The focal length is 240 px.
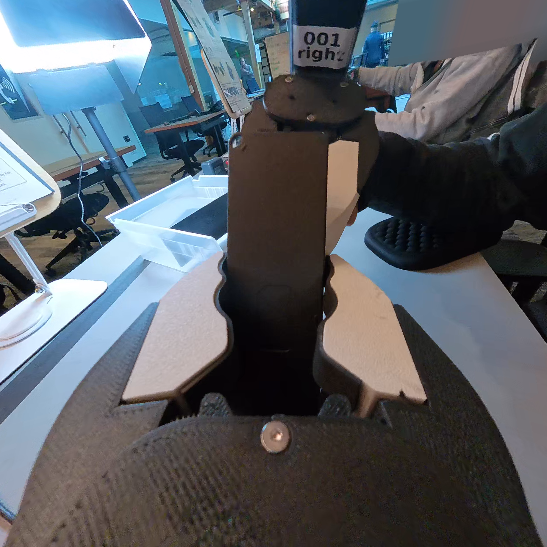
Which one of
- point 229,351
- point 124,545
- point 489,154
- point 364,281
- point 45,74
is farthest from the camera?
point 45,74

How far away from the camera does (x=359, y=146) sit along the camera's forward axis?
0.159 m

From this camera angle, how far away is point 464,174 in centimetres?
29.5

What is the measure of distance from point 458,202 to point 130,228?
0.498m

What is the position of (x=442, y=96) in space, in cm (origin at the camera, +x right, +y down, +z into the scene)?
(52.8, -55.3, 74.0)

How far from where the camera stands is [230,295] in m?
0.118

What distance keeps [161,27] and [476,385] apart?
727.5cm

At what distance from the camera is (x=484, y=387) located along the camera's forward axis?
0.208 m

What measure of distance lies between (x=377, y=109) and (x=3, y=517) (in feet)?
4.891

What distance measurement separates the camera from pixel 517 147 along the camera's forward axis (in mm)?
275

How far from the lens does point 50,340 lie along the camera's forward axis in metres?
0.365

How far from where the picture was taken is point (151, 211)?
51.4 cm

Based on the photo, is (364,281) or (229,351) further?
(364,281)

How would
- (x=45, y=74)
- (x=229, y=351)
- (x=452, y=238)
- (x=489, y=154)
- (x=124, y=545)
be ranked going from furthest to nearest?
(x=45, y=74)
(x=452, y=238)
(x=489, y=154)
(x=229, y=351)
(x=124, y=545)

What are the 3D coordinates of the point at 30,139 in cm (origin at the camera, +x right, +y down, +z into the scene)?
(-379.8, -209.1, 379.8)

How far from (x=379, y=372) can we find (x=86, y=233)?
8.788 ft

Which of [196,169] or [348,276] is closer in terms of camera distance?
[348,276]

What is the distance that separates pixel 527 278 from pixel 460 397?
442mm

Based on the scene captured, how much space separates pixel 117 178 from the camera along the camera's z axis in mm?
4348

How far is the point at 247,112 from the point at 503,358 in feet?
4.138

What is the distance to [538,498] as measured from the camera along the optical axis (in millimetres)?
154

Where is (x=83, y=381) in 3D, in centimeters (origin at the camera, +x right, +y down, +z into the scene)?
(-5.0, 2.9, 6.5)
